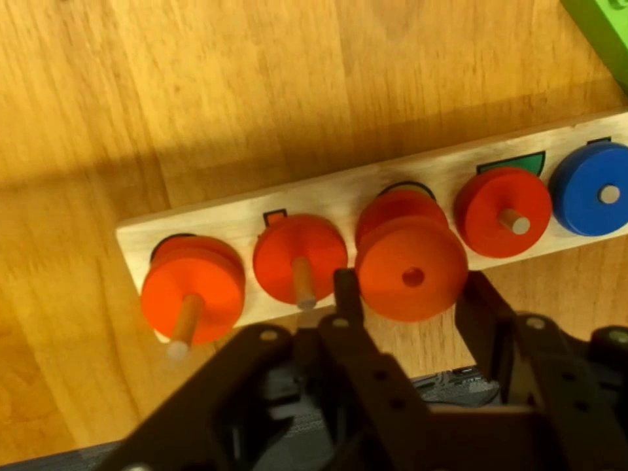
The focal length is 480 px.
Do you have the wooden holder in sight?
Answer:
Yes
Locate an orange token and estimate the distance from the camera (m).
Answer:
[405, 252], 0.15 meters
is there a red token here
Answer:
Yes
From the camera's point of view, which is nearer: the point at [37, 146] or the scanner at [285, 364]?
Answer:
Can't see any scanner
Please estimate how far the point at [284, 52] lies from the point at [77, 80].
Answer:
About 0.07 meters
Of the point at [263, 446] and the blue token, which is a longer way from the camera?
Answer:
The blue token
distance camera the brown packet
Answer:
Not in this picture
